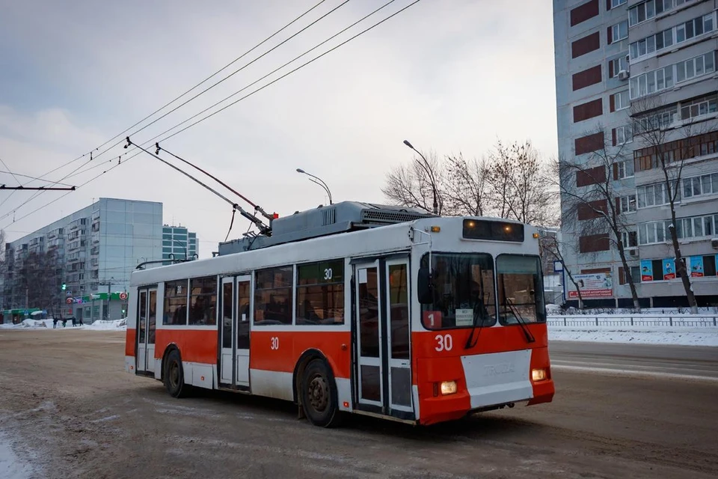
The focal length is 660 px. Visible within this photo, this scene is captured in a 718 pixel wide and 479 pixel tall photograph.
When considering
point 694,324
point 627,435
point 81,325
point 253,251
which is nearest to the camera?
point 627,435

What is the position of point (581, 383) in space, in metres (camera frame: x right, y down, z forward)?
(4.41, 2.86, 13.05)

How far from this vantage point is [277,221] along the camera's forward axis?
39.0ft

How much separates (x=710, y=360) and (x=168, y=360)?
1466 cm

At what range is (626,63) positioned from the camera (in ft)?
176

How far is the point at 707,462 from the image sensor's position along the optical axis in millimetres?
6594

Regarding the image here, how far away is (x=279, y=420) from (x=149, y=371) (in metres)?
5.73

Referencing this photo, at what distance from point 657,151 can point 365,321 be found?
137ft

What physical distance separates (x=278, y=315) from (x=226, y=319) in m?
1.85

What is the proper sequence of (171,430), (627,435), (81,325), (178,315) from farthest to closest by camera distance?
1. (81,325)
2. (178,315)
3. (171,430)
4. (627,435)

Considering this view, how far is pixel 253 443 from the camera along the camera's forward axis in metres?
8.36

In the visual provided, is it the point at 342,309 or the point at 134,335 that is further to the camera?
the point at 134,335

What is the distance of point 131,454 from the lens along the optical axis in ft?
26.4

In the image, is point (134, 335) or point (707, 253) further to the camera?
point (707, 253)

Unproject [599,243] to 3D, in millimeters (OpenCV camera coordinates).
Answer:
(20048, 343, 54875)

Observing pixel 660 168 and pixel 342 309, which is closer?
pixel 342 309

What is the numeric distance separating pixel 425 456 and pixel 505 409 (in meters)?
3.46

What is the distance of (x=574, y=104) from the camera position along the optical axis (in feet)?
189

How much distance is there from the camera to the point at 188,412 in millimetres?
11320

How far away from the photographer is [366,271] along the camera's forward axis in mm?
8750

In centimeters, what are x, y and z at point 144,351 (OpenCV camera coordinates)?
(-487, 254, 1495)

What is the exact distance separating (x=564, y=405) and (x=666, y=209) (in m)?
41.4

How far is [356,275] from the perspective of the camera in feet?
29.2
